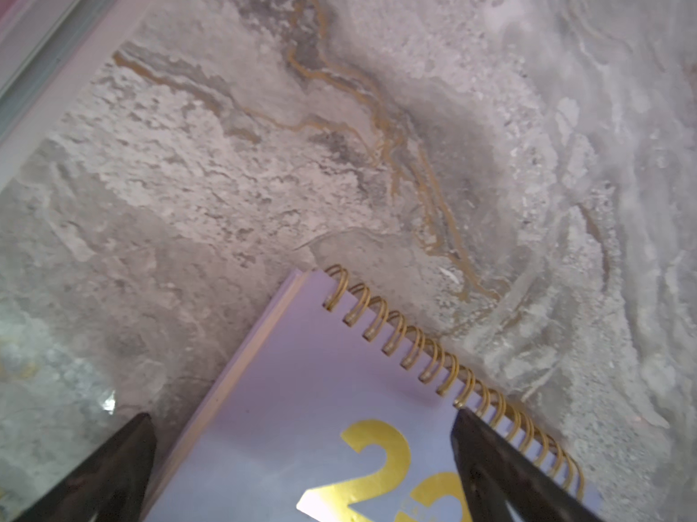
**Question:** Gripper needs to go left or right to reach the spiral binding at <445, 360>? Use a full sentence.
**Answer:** Relative to the end effector, the spiral binding at <445, 360> falls on the right.

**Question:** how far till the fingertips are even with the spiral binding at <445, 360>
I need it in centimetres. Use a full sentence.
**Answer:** Along the gripper's pointing direction, the spiral binding at <445, 360> lies ahead of the fingertips by 2.2 centimetres.

